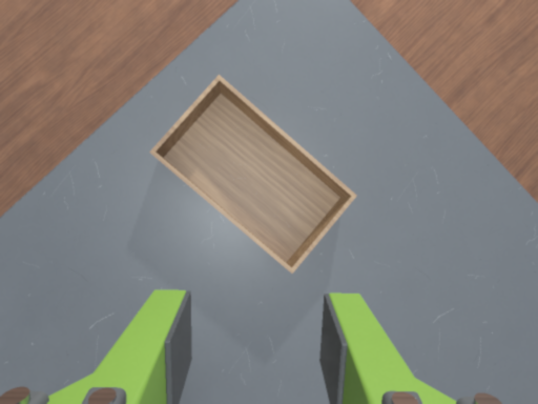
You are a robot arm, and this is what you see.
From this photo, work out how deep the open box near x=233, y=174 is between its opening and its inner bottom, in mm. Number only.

41

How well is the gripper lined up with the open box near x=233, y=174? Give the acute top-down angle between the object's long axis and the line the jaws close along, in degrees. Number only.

39

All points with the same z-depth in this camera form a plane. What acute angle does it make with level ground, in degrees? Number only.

5

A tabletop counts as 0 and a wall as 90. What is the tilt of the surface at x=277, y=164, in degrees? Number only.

0

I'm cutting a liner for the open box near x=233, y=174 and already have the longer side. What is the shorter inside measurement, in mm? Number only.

95

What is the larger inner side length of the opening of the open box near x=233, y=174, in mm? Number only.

177

